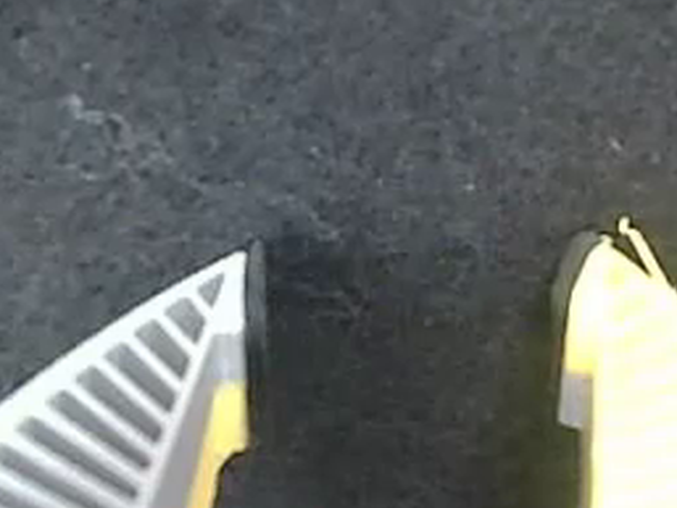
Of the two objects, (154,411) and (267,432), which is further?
(267,432)

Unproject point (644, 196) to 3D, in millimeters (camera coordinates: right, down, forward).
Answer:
(29, -6, 115)

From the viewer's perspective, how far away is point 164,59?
0.110 m

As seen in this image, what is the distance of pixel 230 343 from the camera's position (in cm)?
10.2

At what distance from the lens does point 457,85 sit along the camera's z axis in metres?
0.110

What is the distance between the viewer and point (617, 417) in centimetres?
10.0

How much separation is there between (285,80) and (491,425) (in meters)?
0.041

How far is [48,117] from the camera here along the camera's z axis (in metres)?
0.112

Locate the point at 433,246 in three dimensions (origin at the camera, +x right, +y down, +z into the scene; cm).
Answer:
(0.9, -0.1, 11.7)

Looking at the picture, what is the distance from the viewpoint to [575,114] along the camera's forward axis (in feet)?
0.366

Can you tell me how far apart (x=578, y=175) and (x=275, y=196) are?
0.029 m

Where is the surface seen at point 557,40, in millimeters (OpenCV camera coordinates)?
(20, -20, 109)

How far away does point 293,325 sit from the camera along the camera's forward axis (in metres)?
0.120

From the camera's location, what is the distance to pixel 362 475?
126 mm

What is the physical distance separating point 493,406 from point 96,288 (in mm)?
41

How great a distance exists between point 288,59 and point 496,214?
0.082ft

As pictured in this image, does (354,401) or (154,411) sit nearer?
(154,411)

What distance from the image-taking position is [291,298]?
119 mm

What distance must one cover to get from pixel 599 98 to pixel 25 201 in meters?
0.055
